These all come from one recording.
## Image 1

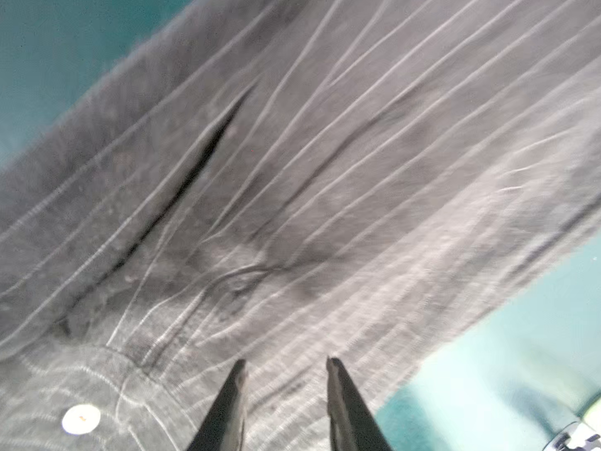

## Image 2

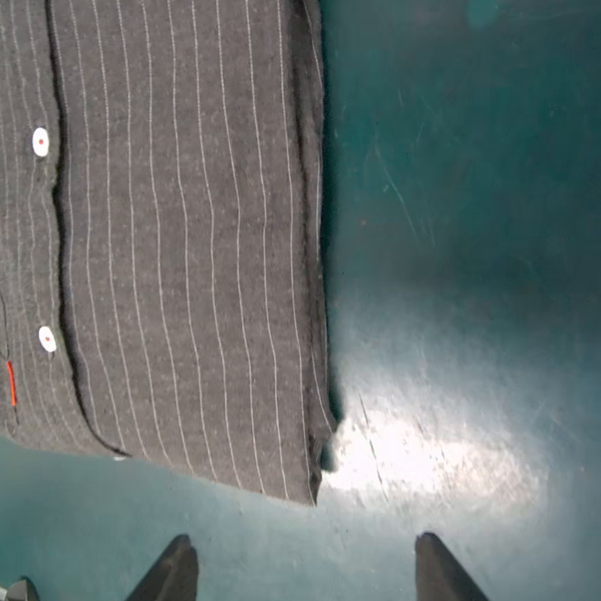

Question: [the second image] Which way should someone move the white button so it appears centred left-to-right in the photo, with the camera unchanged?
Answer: right

